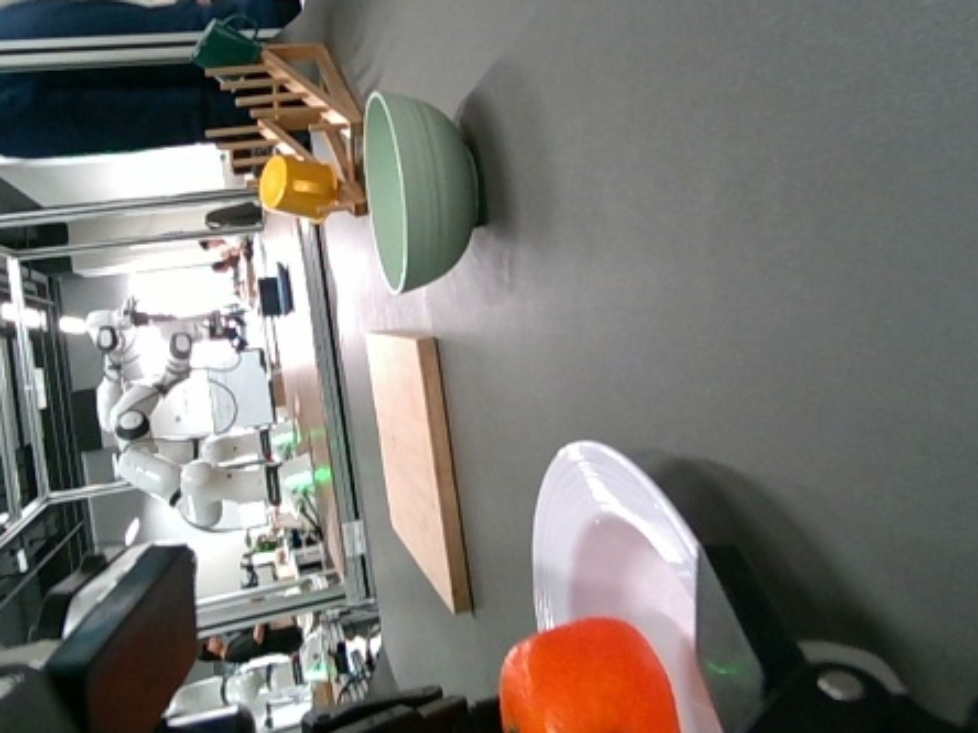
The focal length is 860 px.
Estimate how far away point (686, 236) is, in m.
0.306
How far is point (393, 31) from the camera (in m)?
0.745
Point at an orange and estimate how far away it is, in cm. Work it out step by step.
Position in the image: (582, 685)
Edge pixels: (501, 707), (675, 707)
Size in the image = 675 - 501 = 174 px
Physical size: about 6.6 cm
Depth = focal length * physical size / size in the image = 860 * 6.6 / 174 = 32.6 cm
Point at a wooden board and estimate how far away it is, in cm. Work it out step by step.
Position in the image: (406, 384)
Edge pixels: (400, 333), (434, 586)
Size in the image = sqrt((434 - 400)^2 + (586 - 333)^2) = 255 px
Physical size: about 24.1 cm
Depth = focal length * physical size / size in the image = 860 * 24.1 / 255 = 81.3 cm
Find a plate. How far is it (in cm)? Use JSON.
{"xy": [613, 544], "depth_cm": 35.6}
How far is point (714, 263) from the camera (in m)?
0.290
